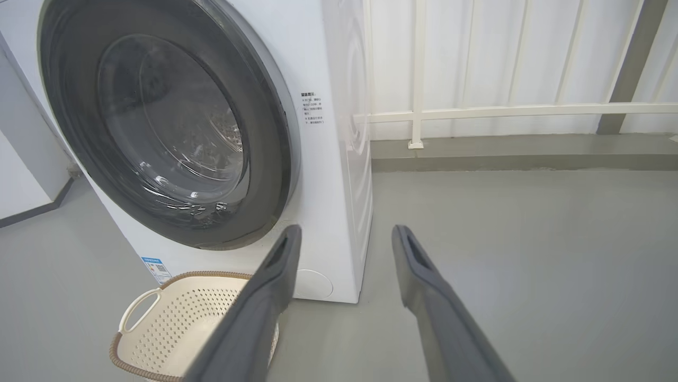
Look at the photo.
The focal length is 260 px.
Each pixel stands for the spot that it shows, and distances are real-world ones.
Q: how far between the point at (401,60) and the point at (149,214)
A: Looks like 930 millimetres.
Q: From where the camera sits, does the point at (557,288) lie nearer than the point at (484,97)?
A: Yes.
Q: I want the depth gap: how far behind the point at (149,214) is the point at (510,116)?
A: Just about 542 millimetres.
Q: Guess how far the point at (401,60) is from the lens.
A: Around 970 millimetres.
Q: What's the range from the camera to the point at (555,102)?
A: Approximately 1002 millimetres.
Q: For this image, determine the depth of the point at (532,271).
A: Its depth is about 617 millimetres.
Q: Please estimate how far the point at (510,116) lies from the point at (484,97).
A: ~132 millimetres
